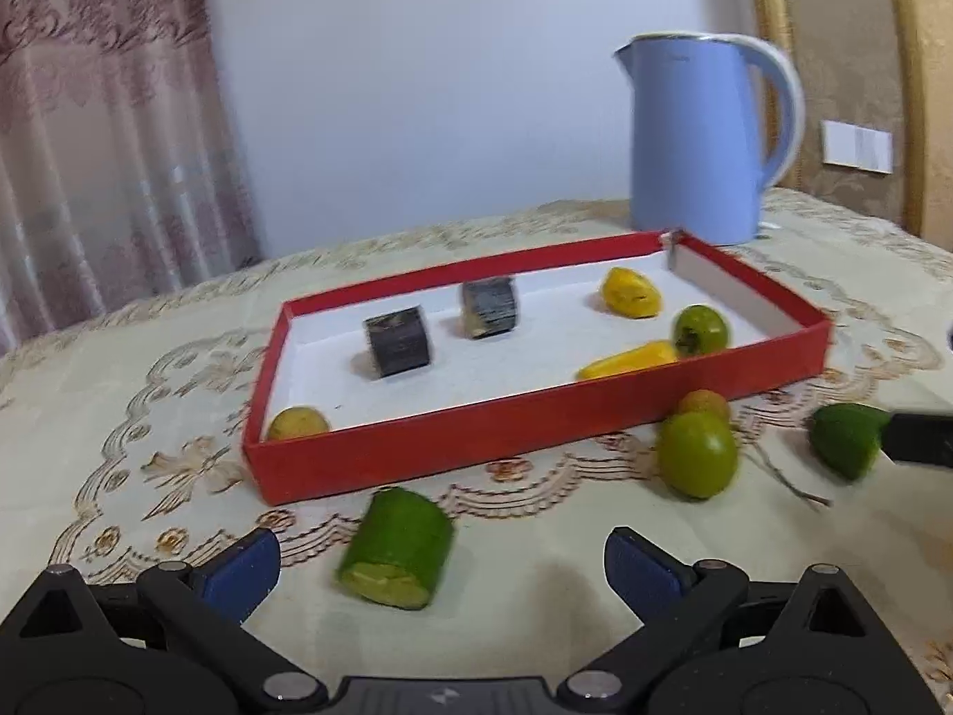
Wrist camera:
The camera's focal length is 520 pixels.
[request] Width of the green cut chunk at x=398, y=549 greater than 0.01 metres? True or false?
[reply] true
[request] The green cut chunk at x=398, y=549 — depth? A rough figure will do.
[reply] about 16 centimetres
